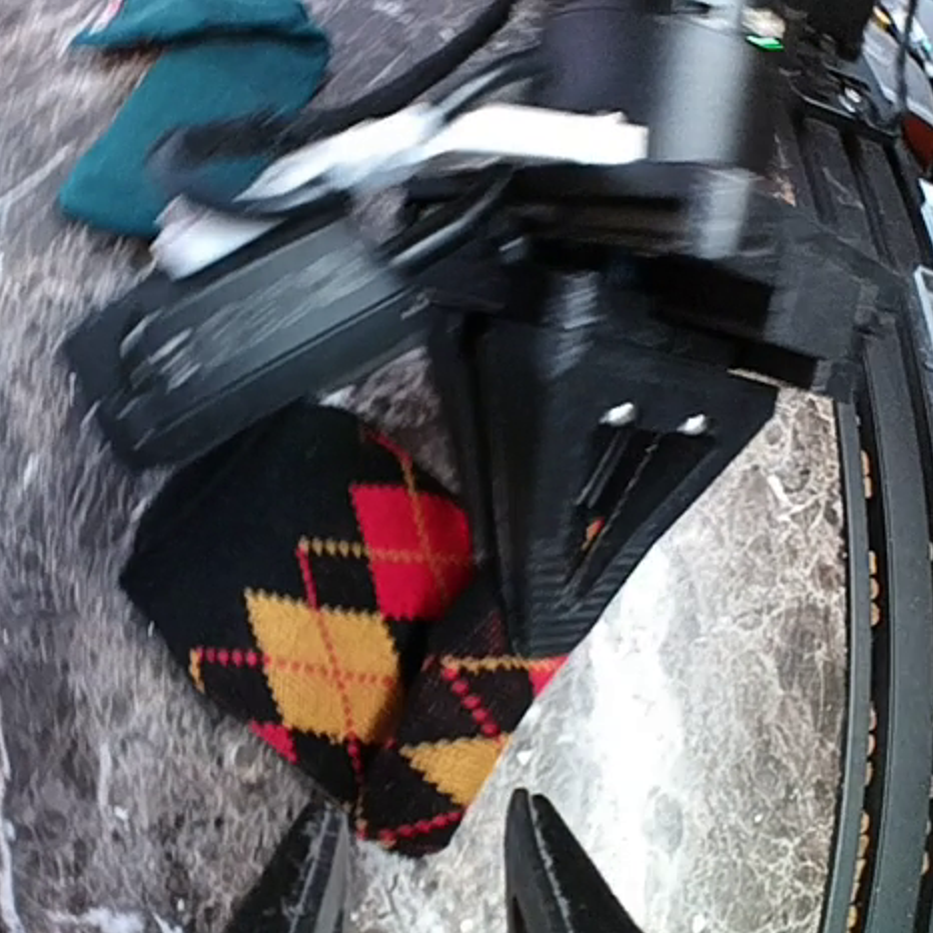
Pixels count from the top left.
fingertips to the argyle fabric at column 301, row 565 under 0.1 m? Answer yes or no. yes
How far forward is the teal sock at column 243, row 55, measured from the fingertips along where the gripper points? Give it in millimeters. 248 mm more.
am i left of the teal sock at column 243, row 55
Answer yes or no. no
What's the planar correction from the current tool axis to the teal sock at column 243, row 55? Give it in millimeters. Move 76 mm left and 143 mm up.
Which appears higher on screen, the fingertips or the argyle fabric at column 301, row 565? In the photo, the argyle fabric at column 301, row 565 appears higher than the fingertips.
